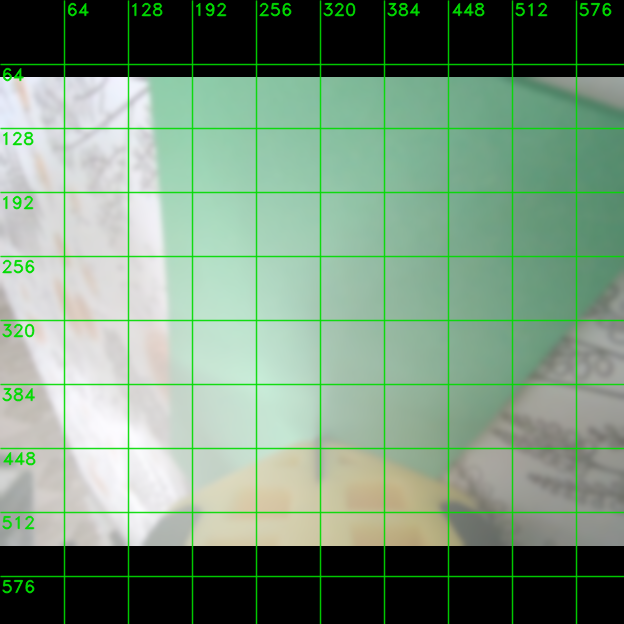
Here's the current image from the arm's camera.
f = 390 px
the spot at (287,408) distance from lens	10.0 cm
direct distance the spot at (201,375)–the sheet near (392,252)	9.1 cm
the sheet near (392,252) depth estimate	6.3 cm
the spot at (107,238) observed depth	15.4 cm
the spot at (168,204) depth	10.7 cm
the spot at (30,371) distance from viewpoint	61.8 cm
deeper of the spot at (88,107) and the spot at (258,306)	the spot at (88,107)
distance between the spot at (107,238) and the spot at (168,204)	6.3 cm
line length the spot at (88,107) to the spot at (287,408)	11.7 cm
